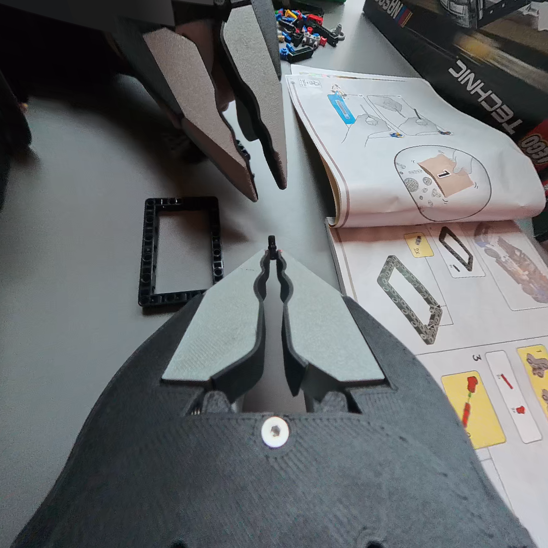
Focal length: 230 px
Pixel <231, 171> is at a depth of 15 centimeters.
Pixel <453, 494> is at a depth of 4 centimeters.
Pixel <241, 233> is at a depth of 19 centimeters.
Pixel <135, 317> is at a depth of 15 centimeters.
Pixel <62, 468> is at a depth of 12 centimeters.
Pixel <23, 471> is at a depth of 12 centimeters.
